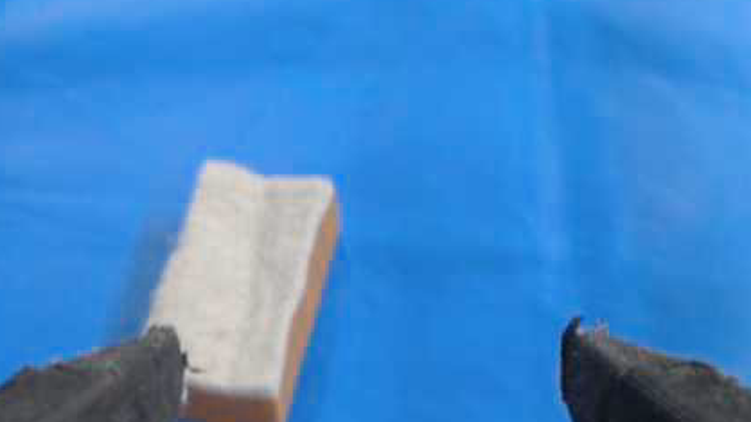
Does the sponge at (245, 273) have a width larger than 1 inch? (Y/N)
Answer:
Y
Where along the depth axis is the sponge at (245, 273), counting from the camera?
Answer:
16.8 inches
